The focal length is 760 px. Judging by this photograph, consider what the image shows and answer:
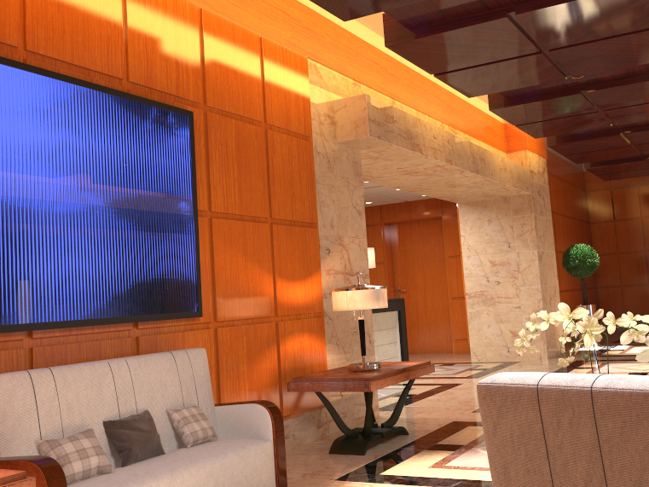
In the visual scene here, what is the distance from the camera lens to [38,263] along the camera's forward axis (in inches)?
161

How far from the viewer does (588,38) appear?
6.45m

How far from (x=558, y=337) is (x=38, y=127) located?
1090 centimetres

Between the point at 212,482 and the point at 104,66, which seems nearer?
the point at 212,482

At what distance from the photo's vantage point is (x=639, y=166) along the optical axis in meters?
14.0

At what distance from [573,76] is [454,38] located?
6.54 feet

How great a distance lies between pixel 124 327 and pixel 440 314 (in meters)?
11.1

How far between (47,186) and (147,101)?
3.43 ft

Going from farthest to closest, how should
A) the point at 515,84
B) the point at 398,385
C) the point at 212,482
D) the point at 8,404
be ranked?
the point at 398,385 > the point at 515,84 > the point at 212,482 > the point at 8,404

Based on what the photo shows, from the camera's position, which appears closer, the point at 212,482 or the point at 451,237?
the point at 212,482

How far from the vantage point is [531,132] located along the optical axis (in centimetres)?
1026

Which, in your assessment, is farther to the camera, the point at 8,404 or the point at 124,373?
the point at 124,373

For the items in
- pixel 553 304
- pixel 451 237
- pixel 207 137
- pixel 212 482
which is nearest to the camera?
pixel 212 482

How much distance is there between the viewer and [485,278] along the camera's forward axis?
1296 cm

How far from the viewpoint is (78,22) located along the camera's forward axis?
4.56 metres

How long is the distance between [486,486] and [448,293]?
1017 centimetres

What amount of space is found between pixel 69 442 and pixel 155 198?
1763mm

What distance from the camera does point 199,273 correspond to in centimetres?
526

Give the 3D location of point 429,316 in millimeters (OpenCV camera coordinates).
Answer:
(2107, 1469, 15230)

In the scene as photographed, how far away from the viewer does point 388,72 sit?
870 centimetres

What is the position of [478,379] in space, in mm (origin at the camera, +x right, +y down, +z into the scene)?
(2090, 1833, 10295)

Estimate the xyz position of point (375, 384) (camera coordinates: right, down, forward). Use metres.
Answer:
(0.38, 1.04, 5.63)

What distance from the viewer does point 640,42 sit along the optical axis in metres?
6.64
